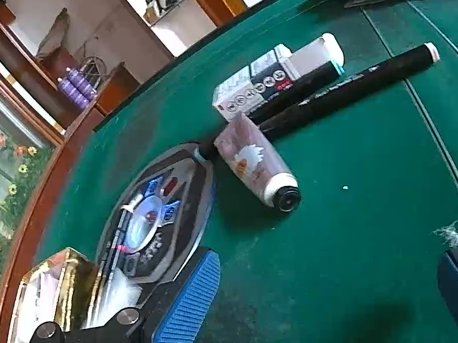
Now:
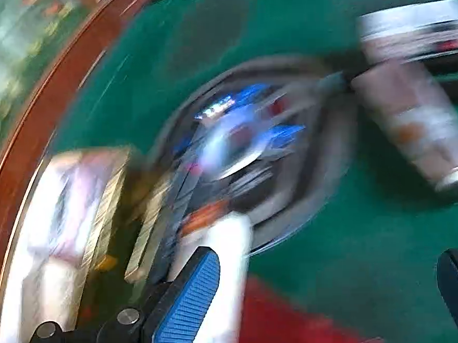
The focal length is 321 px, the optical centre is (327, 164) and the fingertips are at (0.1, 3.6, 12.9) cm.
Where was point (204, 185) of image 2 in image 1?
[127, 259]
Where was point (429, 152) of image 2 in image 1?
[255, 179]
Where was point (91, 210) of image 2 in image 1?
[56, 300]
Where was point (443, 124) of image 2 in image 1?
[261, 151]
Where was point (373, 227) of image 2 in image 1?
[231, 254]
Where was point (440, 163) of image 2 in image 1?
[260, 185]
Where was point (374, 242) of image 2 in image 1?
[230, 267]
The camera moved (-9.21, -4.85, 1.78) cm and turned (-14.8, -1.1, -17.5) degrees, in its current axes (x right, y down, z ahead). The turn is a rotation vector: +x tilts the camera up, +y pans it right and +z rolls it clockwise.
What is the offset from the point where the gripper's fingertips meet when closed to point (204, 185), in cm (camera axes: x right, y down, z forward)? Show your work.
Match in image 1: (127, 259)
Lens distortion: too large to triangulate
Depth by eye ≈ 23.5 cm
Right of the camera ≈ -9.5 cm
Down from the camera ≈ 1.7 cm
Offset = (right, down, depth) - fingertips = (-9.5, 1.7, 23.5) - (0.1, 3.6, 12.9) = (-9.6, -1.9, 10.6) cm
If I closed now, would that point be between the fingertips? no
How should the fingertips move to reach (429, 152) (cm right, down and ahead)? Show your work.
Match in image 1: (255, 179)
Lens distortion: small
With the camera's turn undone = (255, 179) rotated by (14.8, 1.1, 17.5) degrees = (271, 74)
Disparity in x = 271 - 429 = -158 px
Pixels from centre = 271 - 327 = -56 px
Depth = (focal length · move right - pixels from centre · move ahead) / disparity = (321 · (-9.21) - (-56) · 1.78) / (-158) = (-2956.41 - (-99.68)) / (-158) = -2856.73 / (-158) = 18.1 cm
Right of the camera ≈ 5.9 cm
Down from the camera ≈ -0.7 cm
Offset = (right, down, depth) - fingertips = (5.9, -0.7, 18.1) - (0.1, 3.6, 12.9) = (5.8, -4.3, 5.2) cm
If I closed now, would that point be between the fingertips? no
